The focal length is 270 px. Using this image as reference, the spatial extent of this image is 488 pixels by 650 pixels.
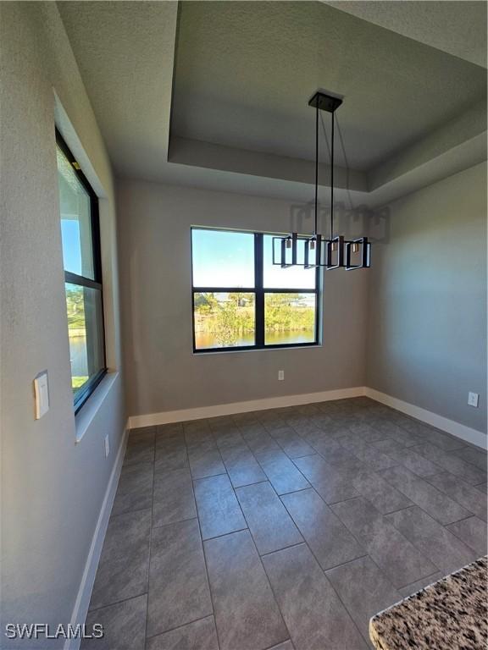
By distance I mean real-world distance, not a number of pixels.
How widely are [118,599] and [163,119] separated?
2.75 m

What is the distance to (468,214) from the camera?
259 cm

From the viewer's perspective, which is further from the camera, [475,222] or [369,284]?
[369,284]

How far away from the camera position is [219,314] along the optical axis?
10.6 ft

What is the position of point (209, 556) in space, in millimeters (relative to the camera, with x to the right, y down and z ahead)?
(-188, 1268, 1464)

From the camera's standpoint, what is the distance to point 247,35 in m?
1.50

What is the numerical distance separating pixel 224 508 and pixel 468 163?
3.57 meters

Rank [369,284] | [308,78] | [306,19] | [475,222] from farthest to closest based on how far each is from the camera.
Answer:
1. [369,284]
2. [475,222]
3. [308,78]
4. [306,19]

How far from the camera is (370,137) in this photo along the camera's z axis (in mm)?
2469

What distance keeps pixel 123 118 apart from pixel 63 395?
183cm

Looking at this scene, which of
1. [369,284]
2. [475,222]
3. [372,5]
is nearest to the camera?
[372,5]

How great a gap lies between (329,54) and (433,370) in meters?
2.97

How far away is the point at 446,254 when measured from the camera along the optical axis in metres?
2.79

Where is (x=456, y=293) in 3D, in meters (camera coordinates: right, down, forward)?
(2.15, -0.32, 2.71)

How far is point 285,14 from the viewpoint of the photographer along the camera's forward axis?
4.57ft

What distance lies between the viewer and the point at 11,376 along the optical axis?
726 millimetres

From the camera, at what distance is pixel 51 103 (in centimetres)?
108

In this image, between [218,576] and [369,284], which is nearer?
[218,576]

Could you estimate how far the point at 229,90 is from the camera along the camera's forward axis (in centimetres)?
191

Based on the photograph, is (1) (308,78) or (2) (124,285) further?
(2) (124,285)

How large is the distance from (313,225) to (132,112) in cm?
236

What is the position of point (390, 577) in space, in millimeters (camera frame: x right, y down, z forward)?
(737, 1268, 1341)

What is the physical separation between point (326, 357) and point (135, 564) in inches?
115
